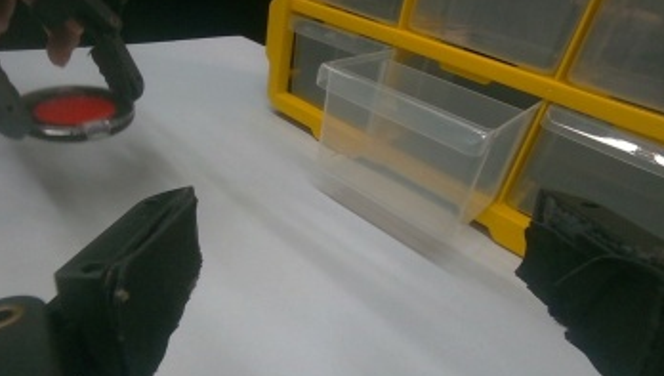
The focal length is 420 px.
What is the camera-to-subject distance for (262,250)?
26.4cm

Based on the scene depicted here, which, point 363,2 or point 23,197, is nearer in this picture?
point 23,197

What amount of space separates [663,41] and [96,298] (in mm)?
287

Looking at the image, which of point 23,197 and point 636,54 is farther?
point 23,197

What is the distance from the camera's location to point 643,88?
238 millimetres

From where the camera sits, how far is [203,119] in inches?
16.10

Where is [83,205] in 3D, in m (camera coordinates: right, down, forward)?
(-0.167, 0.011, 0.272)

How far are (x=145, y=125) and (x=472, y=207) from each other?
0.29m

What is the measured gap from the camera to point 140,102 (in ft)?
1.37

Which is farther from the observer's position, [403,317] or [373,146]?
[373,146]

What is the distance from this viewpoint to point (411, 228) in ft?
0.94

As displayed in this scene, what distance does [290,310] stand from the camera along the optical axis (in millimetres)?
228

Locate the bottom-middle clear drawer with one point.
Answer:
(416, 155)

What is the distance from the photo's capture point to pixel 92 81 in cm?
44.2

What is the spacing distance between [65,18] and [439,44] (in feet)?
0.81

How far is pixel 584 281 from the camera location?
7.7 centimetres

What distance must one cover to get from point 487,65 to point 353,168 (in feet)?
0.38

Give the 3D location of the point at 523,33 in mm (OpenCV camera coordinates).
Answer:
(124, -100, 271)
